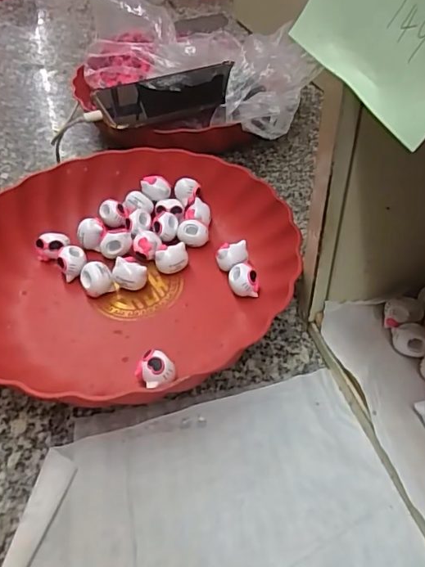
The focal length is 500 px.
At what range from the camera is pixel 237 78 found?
44.8cm

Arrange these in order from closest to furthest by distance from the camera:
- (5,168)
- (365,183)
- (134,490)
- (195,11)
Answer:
(365,183)
(134,490)
(5,168)
(195,11)

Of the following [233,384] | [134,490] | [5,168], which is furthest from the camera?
[5,168]

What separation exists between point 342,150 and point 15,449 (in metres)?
0.25

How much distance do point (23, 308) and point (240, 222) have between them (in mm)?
181

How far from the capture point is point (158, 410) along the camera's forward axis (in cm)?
31.8

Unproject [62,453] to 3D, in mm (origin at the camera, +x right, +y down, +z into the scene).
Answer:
(-85, 97, 304)

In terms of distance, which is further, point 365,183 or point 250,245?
point 250,245

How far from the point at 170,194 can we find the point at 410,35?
1.017 ft

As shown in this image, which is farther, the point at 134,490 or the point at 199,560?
the point at 134,490

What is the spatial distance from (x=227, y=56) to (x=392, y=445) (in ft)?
1.47

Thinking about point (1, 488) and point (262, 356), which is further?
point (262, 356)

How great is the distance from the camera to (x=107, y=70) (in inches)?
21.58

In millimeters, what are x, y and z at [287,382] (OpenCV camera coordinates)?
(48, 63, 323)

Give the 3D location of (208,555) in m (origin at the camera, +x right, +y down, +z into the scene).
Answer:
(-0.001, 0.136, 0.263)

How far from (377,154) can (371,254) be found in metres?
0.08

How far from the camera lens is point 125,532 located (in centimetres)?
27.6

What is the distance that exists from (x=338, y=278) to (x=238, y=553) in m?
0.16

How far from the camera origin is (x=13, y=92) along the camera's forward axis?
64.7 centimetres

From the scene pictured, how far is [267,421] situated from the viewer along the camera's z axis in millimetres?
308

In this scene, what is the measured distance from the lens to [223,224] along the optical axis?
0.43 metres

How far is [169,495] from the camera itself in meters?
0.28

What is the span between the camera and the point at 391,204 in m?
0.28
